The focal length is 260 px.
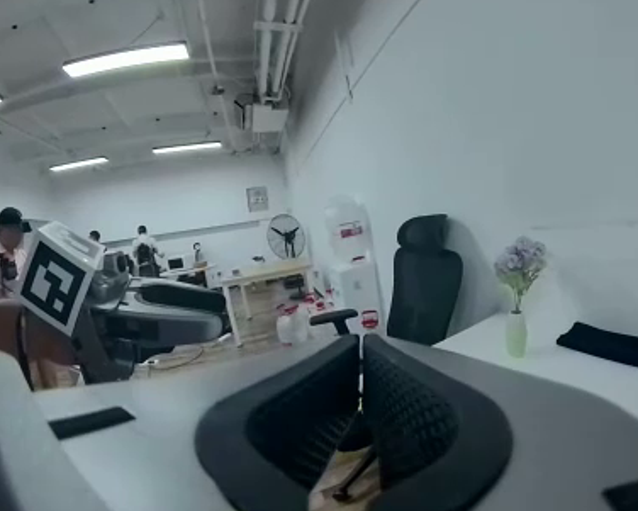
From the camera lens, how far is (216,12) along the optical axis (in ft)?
6.591

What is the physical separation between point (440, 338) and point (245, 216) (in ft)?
15.193

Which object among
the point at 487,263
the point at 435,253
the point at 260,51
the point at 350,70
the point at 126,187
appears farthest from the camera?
the point at 126,187

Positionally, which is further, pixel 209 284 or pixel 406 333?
pixel 209 284

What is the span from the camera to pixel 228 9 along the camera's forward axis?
6.531 ft

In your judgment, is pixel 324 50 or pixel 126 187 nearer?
pixel 324 50

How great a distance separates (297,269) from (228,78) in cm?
264.4

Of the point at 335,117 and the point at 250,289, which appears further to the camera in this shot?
the point at 250,289

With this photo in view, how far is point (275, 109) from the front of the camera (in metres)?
3.201

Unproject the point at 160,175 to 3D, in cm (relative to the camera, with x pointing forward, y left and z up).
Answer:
(471.7, 322.6, 148.2)

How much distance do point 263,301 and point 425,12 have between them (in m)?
4.442

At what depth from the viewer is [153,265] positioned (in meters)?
4.540

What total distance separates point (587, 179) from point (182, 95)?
181.38 inches

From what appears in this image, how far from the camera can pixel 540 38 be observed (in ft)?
1.290

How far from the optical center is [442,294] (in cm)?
94.3

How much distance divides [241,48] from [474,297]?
145.49 inches

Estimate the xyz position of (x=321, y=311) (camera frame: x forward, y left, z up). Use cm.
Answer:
(223.9, -1.7, -48.4)

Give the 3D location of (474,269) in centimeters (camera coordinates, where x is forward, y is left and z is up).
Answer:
(92.7, -62.1, -7.1)

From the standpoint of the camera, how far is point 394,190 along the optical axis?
1.409 m

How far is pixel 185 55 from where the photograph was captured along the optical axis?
1.790m

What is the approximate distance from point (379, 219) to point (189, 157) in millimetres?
4616

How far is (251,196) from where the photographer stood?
4.972 m

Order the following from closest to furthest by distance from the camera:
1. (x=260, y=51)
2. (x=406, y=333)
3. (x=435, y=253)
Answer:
(x=435, y=253), (x=406, y=333), (x=260, y=51)
